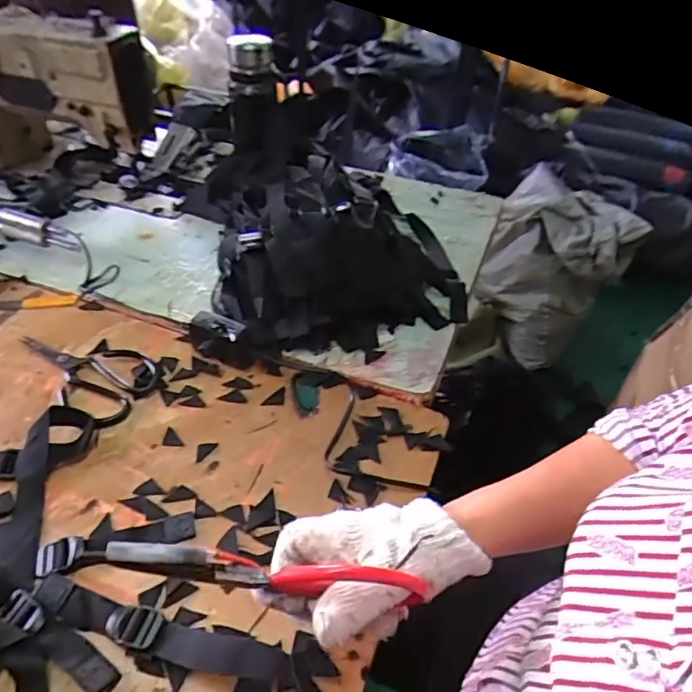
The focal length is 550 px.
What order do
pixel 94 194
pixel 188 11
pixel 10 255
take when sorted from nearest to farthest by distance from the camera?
1. pixel 10 255
2. pixel 94 194
3. pixel 188 11

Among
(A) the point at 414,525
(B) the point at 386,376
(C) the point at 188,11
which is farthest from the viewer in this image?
(C) the point at 188,11

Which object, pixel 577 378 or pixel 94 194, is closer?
pixel 94 194

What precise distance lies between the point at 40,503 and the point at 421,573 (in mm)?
375

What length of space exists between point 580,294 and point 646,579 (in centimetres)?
141.5

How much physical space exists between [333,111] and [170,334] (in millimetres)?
1758

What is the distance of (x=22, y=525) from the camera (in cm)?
49.7

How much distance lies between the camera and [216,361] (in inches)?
25.38

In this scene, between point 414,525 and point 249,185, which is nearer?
point 414,525

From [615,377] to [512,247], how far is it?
0.498m

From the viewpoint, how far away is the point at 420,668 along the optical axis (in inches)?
23.80

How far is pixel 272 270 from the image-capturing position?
625 millimetres

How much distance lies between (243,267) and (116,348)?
0.180 metres

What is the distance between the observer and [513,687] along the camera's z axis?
372 millimetres

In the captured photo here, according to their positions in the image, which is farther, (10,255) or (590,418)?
(590,418)

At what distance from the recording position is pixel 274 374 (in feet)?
2.123

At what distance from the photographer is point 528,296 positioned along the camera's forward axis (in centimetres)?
155.3

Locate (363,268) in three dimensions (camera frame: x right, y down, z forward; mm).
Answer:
(21, -95, 677)

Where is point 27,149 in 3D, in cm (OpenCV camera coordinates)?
(-54.0, -33.2, 93.3)

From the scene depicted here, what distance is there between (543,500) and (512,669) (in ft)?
0.382

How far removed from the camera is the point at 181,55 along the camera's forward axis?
1795 mm

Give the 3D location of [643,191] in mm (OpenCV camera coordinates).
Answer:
(1098, -571, 2031)

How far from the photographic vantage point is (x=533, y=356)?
63.52 inches
